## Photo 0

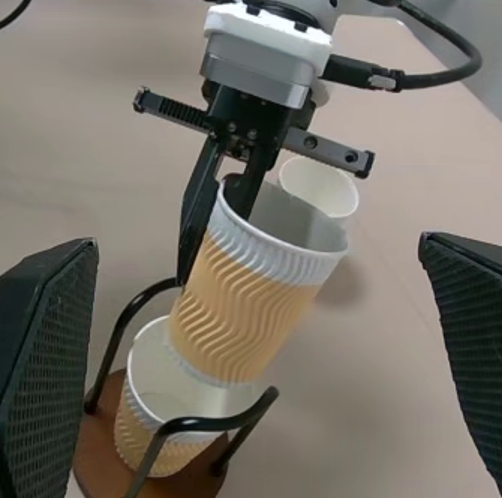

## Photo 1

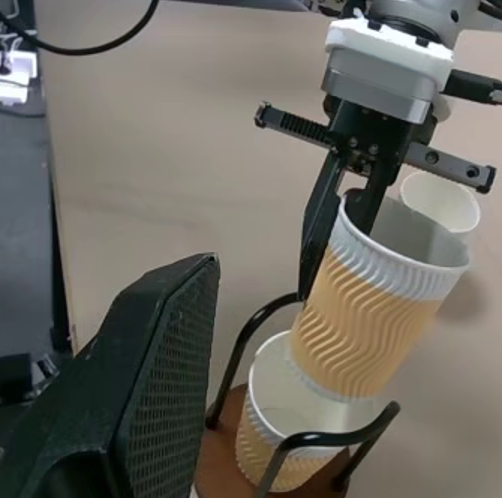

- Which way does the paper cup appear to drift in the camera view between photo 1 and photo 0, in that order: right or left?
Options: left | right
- left
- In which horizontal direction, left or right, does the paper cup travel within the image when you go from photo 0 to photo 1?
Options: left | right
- right
